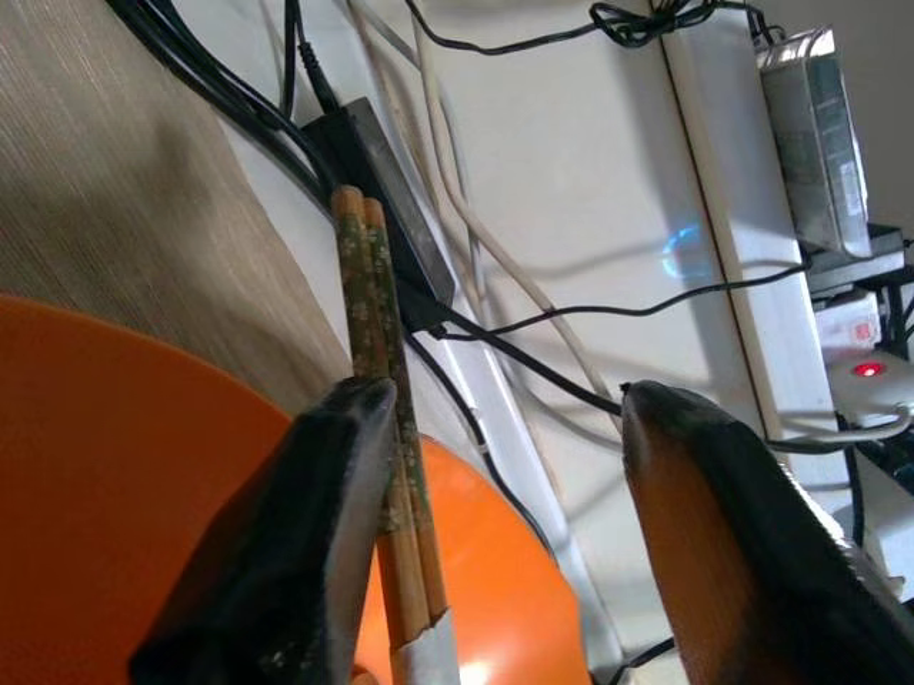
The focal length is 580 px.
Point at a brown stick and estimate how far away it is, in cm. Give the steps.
Pixel: (389, 310)
Edges: (370, 198), (438, 616)
Size in pixels = sqrt((438 - 370)**2 + (616 - 198)**2) = 423 px
True size ~ 9.2 cm
Distance = focal length * true size / size in pixels = 580 * 9.2 / 423 = 12.6 cm
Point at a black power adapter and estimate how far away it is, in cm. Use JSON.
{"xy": [347, 134], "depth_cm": 30.2}
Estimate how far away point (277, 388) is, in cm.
20.5
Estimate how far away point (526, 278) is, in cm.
36.8
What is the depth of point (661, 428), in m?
0.086
